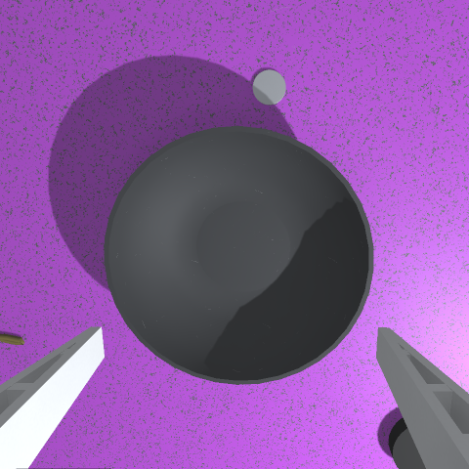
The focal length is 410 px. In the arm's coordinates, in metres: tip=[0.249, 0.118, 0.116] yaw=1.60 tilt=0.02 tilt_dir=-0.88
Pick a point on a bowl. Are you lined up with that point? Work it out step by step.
Bowl: pixel (238, 255)
Spot straight below the gripper: (257, 239)
Offset right in the picture ≈ -0.013 m
Offset up in the picture ≈ -0.012 m
Picture right, in the arm's axes = (cos(yaw), sin(yaw)) = (cos(1.60), sin(1.60)) = (-0.029, 1.000)
Picture up, in the arm's axes = (-sin(yaw), cos(yaw)) = (-1.000, -0.029)
Move = offset right × picture right + offset up × picture up = -0.013 × (-0.029, 1.000) + (-0.012) × (-1.000, -0.029) = (0.012, -0.013) m
New position = tip + move = (0.249, 0.118) + (0.012, -0.013) = (0.261, 0.105) m
Length of the move = √(0.012² + (-0.013)²) = 0.018 m
Lined up (within 0.02 m)? 0.018 < 0.02, so yes
